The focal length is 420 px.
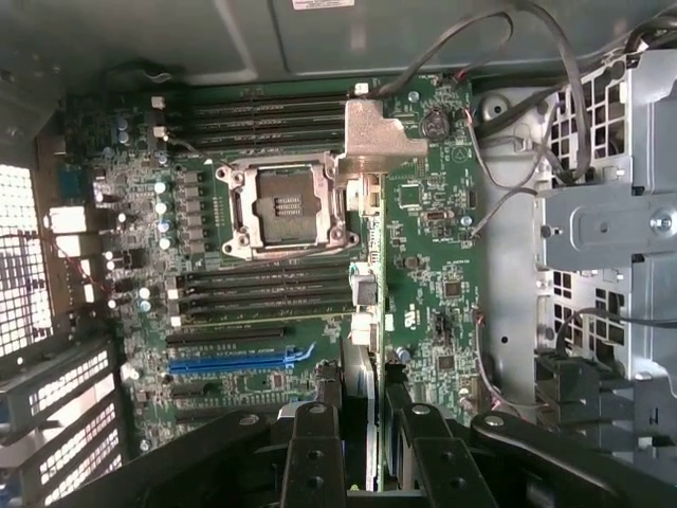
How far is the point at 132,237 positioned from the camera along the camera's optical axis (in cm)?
31.3

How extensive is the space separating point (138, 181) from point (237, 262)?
0.313 feet

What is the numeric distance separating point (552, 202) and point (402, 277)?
121 millimetres

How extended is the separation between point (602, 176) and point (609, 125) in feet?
0.102

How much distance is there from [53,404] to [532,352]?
0.347 m

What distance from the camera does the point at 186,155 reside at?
0.308m

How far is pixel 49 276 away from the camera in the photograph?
28.1 centimetres

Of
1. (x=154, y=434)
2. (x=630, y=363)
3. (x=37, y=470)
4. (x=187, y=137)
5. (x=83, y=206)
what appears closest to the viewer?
(x=37, y=470)

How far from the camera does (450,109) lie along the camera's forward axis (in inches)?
12.24

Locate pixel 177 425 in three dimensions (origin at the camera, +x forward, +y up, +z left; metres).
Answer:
(0.329, -0.132, 0.127)

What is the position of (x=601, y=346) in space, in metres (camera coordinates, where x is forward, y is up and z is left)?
(0.278, -0.059, -0.178)

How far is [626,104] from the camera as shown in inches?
9.49

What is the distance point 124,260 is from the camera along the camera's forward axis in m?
0.305

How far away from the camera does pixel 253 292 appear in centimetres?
31.7

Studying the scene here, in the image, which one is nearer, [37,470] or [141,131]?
[37,470]

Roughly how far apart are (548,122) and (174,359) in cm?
33.0

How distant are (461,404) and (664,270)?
16.9cm

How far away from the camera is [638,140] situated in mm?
240

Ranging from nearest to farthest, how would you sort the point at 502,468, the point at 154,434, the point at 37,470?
1. the point at 502,468
2. the point at 37,470
3. the point at 154,434

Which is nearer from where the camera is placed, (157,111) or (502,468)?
(502,468)

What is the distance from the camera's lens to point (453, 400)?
332 mm

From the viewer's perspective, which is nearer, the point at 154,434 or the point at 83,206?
the point at 83,206

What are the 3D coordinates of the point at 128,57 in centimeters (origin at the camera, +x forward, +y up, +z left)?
(25.7, 12.6, 13.0)
